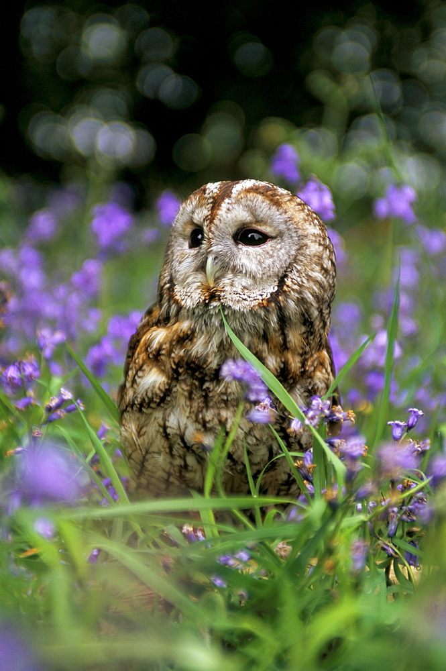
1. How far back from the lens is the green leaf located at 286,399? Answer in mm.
696 millimetres
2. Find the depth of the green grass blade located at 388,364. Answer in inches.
30.0 inches
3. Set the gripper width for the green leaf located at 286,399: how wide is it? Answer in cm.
0.8 centimetres
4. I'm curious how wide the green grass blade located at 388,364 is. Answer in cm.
0.7 centimetres
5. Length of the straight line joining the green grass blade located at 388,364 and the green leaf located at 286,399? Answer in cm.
11.6 centimetres
